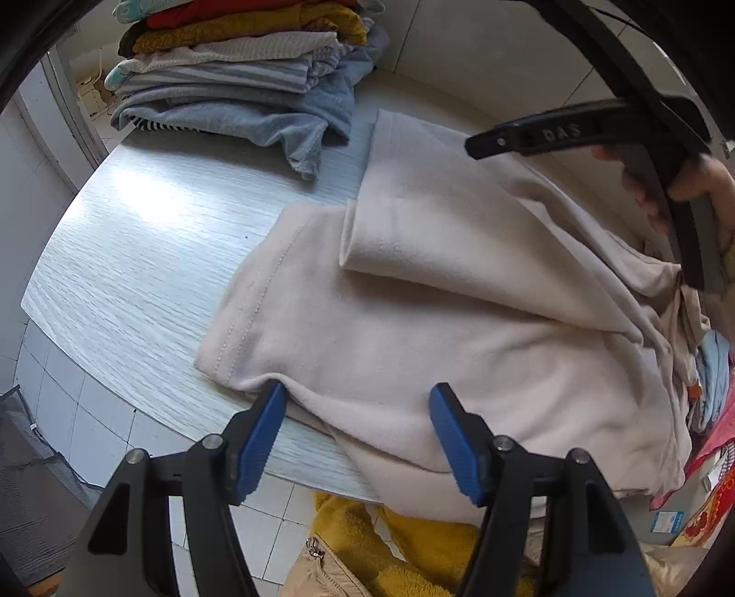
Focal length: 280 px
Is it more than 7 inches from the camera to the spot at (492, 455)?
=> no
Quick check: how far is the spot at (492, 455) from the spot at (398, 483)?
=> 2.7 inches
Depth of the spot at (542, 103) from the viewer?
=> 7.0 inches
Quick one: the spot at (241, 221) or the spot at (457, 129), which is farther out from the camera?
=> the spot at (457, 129)
